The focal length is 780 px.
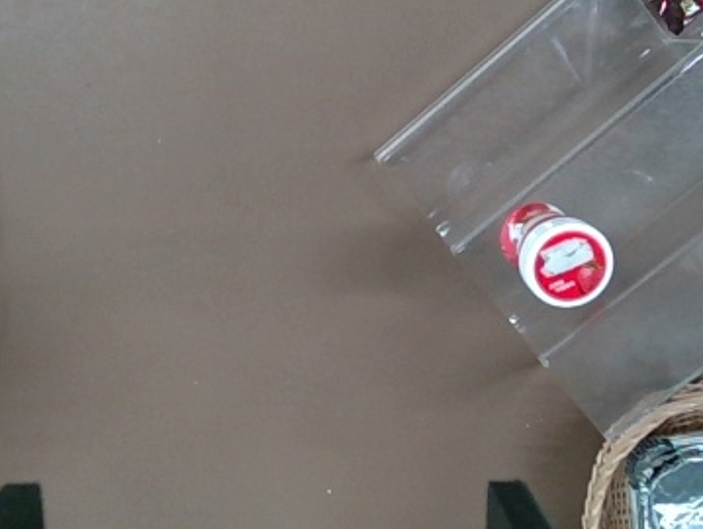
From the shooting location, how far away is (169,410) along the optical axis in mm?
666

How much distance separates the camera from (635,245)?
24.79 inches

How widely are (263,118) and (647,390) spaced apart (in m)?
0.363

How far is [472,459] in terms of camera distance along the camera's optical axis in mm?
682

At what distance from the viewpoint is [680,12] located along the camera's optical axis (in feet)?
1.738

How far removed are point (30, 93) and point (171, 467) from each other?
1.102ft

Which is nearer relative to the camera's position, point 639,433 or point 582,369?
point 639,433

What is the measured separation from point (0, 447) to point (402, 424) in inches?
13.72

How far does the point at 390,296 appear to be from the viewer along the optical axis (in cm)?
64.1

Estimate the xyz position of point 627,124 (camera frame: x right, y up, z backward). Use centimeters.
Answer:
(21.2, 10.8, -60.4)

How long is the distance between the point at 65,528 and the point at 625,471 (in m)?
0.476

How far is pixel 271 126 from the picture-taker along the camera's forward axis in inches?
23.87

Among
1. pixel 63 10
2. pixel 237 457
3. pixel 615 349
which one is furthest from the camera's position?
pixel 237 457

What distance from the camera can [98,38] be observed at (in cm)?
58.6

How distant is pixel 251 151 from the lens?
61.2 centimetres

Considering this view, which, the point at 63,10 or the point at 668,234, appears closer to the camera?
the point at 63,10

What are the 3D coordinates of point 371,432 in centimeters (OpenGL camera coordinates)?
(1.6, -14.2, -67.2)

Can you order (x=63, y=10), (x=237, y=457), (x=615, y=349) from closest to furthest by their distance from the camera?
(x=63, y=10) → (x=615, y=349) → (x=237, y=457)

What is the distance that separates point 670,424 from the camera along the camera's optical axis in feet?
2.047

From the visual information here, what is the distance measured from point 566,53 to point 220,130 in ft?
0.896

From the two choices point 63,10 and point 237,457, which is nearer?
point 63,10

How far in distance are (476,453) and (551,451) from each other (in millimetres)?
63

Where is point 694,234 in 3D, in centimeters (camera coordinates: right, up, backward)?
(26.9, 2.5, -62.6)
